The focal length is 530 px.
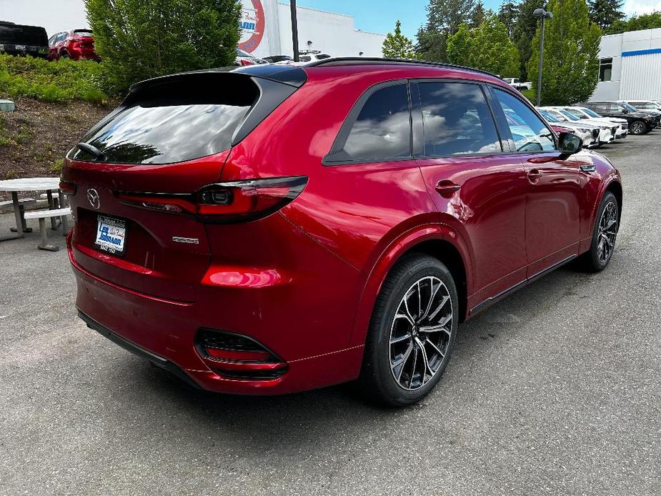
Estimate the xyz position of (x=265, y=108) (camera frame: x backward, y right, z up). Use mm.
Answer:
(-2311, -284, 610)

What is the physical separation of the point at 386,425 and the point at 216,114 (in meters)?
1.73

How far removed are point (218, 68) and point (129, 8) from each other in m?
11.7

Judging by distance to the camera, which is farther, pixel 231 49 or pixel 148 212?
pixel 231 49

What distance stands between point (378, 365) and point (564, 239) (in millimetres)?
2358

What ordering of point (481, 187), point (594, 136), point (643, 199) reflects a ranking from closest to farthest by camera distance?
1. point (481, 187)
2. point (643, 199)
3. point (594, 136)

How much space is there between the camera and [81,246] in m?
2.87

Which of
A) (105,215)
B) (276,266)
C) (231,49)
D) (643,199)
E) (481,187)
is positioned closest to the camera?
(276,266)

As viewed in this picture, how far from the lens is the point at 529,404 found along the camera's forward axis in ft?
9.31

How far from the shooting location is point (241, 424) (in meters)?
2.74

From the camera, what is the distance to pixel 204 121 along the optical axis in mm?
2381

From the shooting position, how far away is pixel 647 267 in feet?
17.2

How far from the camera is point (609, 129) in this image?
21.2 m

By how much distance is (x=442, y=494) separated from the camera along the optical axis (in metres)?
2.18

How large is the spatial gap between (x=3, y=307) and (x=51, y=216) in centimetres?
225

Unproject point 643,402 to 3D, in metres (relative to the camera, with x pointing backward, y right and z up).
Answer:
(-2.83, 1.67, -0.82)

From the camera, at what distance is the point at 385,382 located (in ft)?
8.71

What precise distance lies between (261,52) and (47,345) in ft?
124

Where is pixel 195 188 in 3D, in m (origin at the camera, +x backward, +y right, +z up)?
(-2.15, -0.55, 0.24)

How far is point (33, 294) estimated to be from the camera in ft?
16.1

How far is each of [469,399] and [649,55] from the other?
50357 mm

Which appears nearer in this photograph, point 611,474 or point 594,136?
point 611,474

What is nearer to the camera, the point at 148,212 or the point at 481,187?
the point at 148,212
